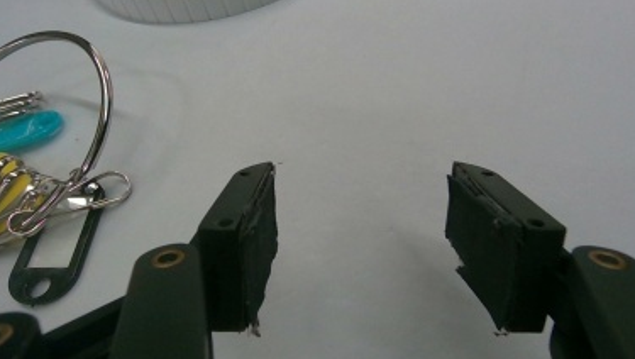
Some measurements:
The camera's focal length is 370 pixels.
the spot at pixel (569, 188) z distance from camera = 12.9 cm.
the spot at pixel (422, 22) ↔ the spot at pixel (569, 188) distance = 10.9 cm.
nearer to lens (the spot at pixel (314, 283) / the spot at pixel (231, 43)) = The spot at pixel (314, 283).
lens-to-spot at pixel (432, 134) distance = 14.8 cm.
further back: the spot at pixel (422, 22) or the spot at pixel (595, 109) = The spot at pixel (422, 22).
